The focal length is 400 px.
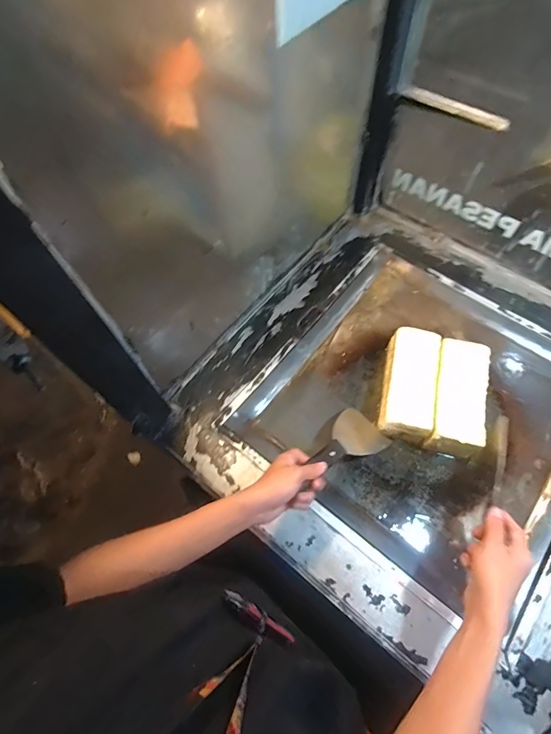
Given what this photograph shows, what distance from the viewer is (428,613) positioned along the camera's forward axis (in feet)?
1.804

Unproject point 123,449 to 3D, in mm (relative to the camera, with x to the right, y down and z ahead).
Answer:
(-600, 326, 1565)

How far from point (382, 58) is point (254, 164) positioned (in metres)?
0.697

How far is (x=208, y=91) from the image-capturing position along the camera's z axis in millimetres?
978

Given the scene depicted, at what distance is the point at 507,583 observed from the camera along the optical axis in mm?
444

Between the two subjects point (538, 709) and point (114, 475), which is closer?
point (538, 709)

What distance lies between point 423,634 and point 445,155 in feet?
5.048

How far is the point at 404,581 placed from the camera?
56.8 cm

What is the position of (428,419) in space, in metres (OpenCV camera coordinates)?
(0.241, 0.083, 0.624)

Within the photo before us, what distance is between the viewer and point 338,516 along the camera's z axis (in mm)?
614

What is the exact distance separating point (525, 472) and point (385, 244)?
521mm

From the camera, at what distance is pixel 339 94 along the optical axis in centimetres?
119.3

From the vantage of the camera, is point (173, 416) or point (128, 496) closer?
point (173, 416)

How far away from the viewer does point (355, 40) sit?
1095 millimetres

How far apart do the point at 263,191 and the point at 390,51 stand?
77.1cm

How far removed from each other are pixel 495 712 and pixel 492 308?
0.638 meters

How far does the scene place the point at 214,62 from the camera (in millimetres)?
942

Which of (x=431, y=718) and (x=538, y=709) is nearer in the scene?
(x=431, y=718)

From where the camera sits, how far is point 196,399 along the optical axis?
707mm

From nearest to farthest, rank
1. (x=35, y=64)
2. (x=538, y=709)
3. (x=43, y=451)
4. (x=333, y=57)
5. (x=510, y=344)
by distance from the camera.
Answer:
1. (x=35, y=64)
2. (x=538, y=709)
3. (x=510, y=344)
4. (x=333, y=57)
5. (x=43, y=451)

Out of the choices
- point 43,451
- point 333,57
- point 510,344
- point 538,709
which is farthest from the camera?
point 43,451

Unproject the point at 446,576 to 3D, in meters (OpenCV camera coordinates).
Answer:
(0.246, 0.302, 0.570)

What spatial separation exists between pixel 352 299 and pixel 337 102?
0.783 meters
